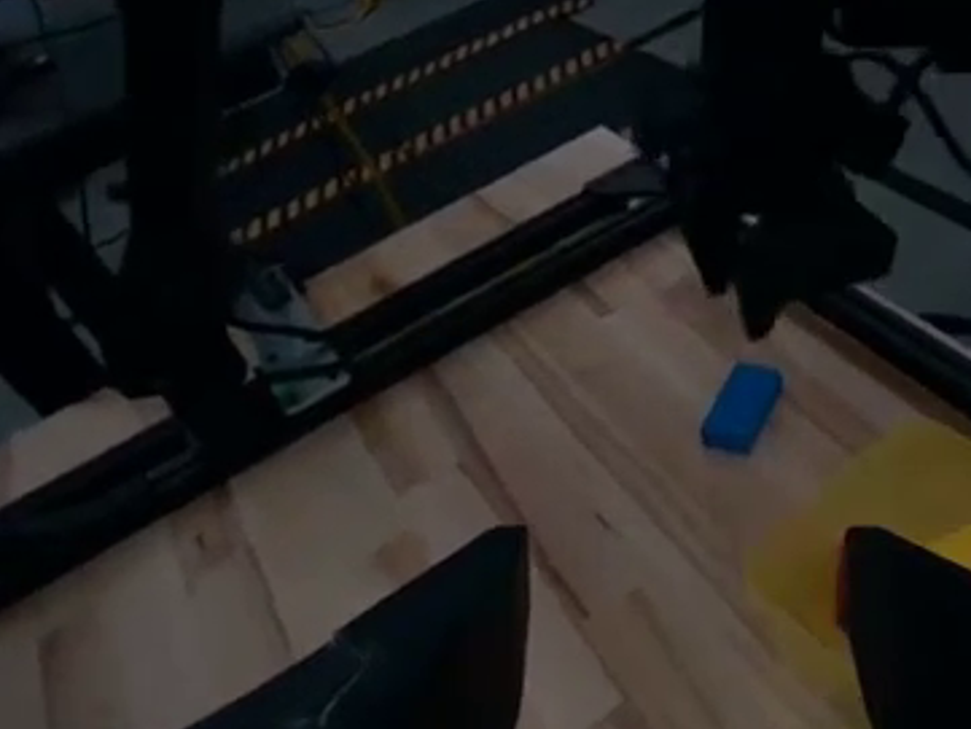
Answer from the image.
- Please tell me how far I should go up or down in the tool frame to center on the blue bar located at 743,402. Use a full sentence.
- The up/down move of the end effector in its own frame that lines it up with the blue bar located at 743,402 is 124 millimetres down.
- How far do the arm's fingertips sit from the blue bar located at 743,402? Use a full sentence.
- The gap from the gripper tips to the blue bar located at 743,402 is around 423 millimetres.
